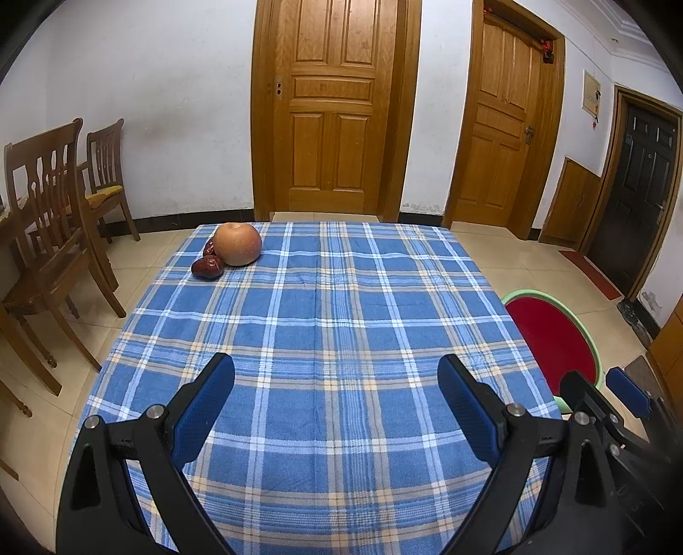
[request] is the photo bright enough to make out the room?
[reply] yes, it's well lit
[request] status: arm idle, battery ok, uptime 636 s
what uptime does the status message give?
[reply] the uptime is 636 s.
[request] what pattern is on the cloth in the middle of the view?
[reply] plaid
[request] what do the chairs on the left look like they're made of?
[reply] they look like they're made of wood.
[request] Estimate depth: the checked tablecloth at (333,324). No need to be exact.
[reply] Close to 305 millimeters.
